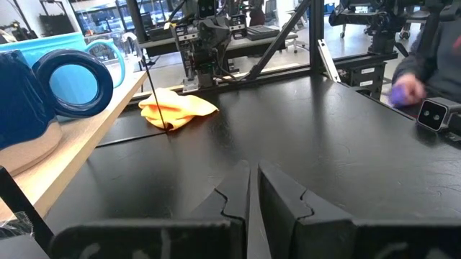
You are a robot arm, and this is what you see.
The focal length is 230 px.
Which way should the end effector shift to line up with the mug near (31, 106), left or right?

Left, I think.

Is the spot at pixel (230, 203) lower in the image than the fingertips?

Yes.

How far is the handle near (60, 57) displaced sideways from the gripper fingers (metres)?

0.16 m to the left, approximately.

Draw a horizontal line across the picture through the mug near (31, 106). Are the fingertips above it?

No.

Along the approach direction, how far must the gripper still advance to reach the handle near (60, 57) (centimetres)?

About 12 cm, forward only.

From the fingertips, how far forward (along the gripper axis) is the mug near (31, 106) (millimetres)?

82 mm.

